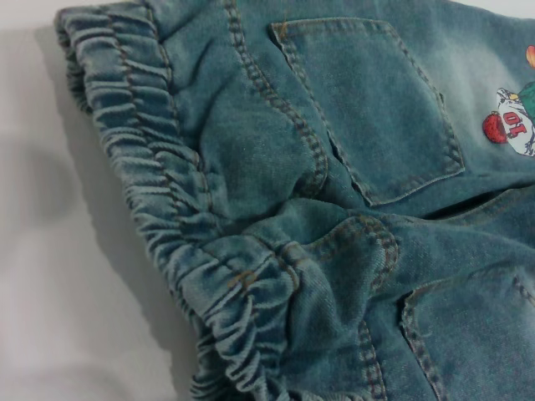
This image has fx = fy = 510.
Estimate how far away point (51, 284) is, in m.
0.183
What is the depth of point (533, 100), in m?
0.409
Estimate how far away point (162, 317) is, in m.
0.199
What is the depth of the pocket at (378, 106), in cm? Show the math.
Real size: about 11.1 cm
Edges: (333, 18), (421, 188)
Size in pixels = sqrt((421 - 333)^2 + (188 - 18)^2) = 191 px
Depth = focal length * real size / size in pixels = 510 * 11.1 / 191 = 29.6 cm
